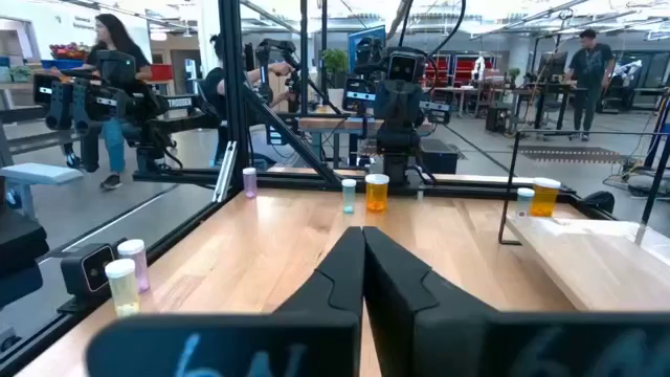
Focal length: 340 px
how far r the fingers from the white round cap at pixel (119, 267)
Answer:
34.7 cm.
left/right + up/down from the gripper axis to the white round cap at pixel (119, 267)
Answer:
Left 23.7 cm and down 15.1 cm.
